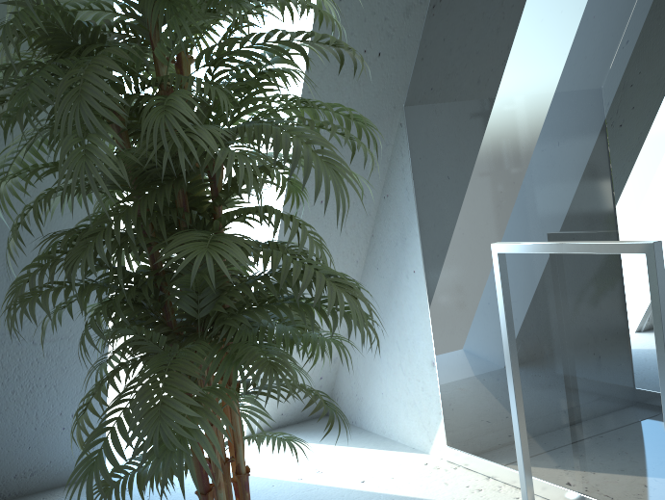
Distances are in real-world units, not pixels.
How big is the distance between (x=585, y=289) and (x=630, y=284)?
6.8 inches

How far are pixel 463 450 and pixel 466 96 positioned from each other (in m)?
1.30

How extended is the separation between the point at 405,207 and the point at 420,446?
977mm

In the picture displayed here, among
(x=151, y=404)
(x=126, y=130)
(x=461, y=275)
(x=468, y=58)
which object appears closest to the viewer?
(x=151, y=404)

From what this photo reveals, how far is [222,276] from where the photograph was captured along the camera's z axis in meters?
1.85

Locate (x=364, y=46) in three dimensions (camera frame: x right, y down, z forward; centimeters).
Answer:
(11, -70, 296)

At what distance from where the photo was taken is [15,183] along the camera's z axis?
2.02 metres

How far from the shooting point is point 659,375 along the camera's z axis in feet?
7.05

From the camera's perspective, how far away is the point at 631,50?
223cm

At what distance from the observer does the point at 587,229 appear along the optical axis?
247 centimetres

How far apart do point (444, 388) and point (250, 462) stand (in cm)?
92

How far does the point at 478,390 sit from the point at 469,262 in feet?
1.52

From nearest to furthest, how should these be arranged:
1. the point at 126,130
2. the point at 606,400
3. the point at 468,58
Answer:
the point at 126,130 < the point at 606,400 < the point at 468,58

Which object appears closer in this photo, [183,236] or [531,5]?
[183,236]

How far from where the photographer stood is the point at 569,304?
8.47 feet

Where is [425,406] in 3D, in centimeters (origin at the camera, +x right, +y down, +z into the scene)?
(37, 62, 338)

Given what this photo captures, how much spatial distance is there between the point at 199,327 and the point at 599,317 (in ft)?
4.06

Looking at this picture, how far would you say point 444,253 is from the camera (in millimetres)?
3115

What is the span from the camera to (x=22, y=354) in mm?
3075

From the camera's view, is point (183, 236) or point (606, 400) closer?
point (183, 236)

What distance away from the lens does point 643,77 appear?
2.22 meters

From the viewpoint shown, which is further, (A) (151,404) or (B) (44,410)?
(B) (44,410)

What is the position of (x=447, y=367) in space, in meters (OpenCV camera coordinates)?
(0.43, 0.44, 3.21)
